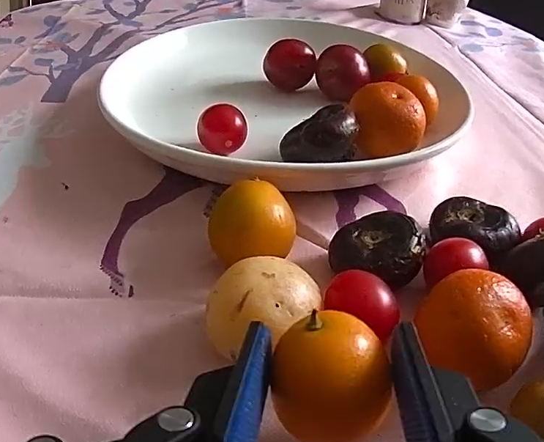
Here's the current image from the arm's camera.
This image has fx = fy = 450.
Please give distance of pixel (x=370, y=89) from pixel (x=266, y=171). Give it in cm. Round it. ~9 centimeters
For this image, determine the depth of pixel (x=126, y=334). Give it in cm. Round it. ~17 centimeters
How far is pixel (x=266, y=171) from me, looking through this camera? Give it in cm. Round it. ~20 centimeters
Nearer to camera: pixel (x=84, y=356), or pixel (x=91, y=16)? Pixel (x=84, y=356)
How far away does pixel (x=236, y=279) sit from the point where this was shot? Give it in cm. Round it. ~15 centimeters
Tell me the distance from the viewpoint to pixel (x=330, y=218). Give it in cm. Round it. ~23 centimeters
